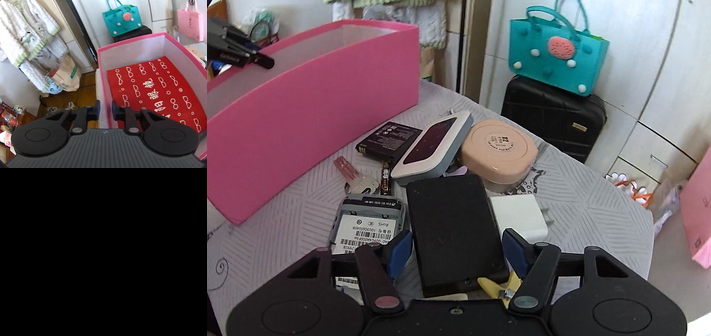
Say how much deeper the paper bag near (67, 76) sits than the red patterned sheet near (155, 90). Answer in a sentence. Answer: From the viewpoint, the paper bag near (67, 76) is farther than the red patterned sheet near (155, 90) by approximately 28.8 inches.
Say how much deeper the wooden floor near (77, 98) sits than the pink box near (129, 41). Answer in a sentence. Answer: From the viewpoint, the wooden floor near (77, 98) is farther than the pink box near (129, 41) by approximately 36.6 inches.
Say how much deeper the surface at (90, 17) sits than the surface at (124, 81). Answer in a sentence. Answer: From the viewpoint, the surface at (90, 17) is farther than the surface at (124, 81) by approximately 19.9 inches.
